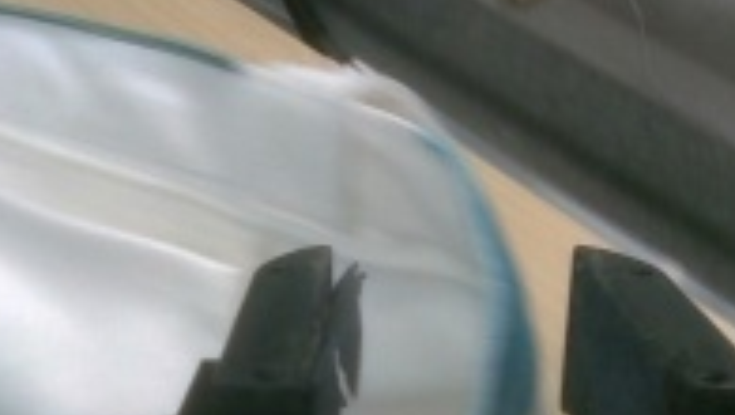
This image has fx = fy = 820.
Q: How far is the surface at (201, 28) from where the picture was taken? Tell me briefly.
A: It's 62.6 cm away.
Q: How far off is the surface at (702, 348) from whoever took this picture? Tell me briefly.
A: It's 7.7 cm away.
Q: What's the depth to the surface at (695, 390)? Tell me briefly.
A: I'd say 7.1 cm.
Q: distance camera the surface at (559, 277)
Tell me briefly.
A: The depth is 46.8 cm.
Q: Between the surface at (578, 224) and the surface at (559, 277), how far is it? Tell me briefly.
A: It's about 4.6 cm.
Q: From the camera, how far is the surface at (111, 13)? Tell me briefly.
A: Close to 63.2 cm.
